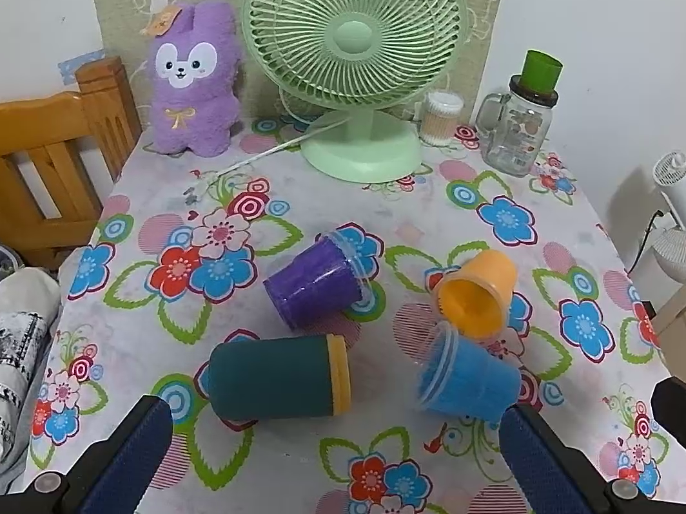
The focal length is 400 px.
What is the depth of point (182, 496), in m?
0.276
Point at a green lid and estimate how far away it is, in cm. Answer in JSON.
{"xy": [541, 71], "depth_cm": 41.2}
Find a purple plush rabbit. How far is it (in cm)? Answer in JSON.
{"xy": [195, 82], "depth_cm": 44.9}
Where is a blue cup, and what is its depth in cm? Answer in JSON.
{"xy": [465, 381], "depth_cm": 28.4}
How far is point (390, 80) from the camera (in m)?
0.353
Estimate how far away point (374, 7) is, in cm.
28.7
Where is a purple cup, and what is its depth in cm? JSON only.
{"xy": [314, 281], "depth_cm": 33.9}
